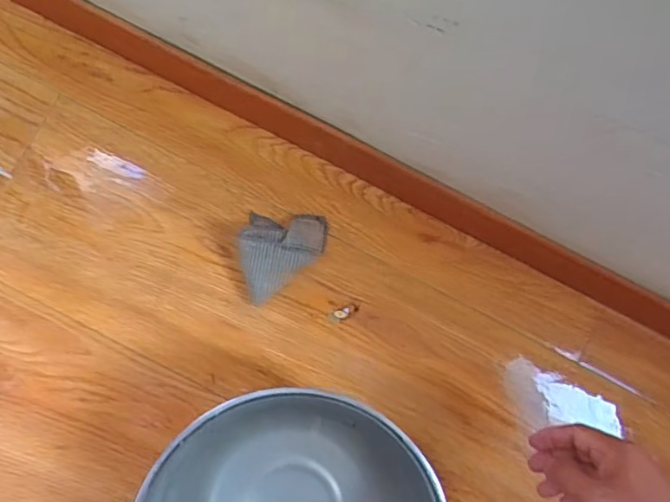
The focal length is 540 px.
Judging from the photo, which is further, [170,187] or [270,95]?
[170,187]

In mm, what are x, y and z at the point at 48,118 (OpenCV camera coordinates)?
(-293, -136, 550)

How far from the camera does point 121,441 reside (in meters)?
0.527

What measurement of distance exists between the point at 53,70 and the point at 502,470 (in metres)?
0.614

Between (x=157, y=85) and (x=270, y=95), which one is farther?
(x=157, y=85)

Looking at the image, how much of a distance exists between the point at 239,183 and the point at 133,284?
5.81 inches

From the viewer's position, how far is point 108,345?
0.531 metres

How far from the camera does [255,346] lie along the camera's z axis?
542 mm

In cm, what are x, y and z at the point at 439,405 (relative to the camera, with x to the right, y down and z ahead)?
(10.7, 15.8, 55.1)

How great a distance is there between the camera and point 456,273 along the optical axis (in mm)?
568

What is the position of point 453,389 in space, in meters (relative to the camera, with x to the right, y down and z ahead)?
(0.122, 0.143, 0.554)

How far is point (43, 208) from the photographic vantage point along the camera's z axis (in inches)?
21.23

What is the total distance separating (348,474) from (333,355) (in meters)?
0.113

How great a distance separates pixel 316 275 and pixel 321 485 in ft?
0.665

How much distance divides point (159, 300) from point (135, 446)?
0.144m

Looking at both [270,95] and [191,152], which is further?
[191,152]

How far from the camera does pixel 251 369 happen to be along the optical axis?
1.774ft

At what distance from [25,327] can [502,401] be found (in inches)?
19.06

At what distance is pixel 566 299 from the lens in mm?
576

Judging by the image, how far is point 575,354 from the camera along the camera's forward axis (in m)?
0.580

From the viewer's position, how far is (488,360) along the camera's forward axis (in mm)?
563
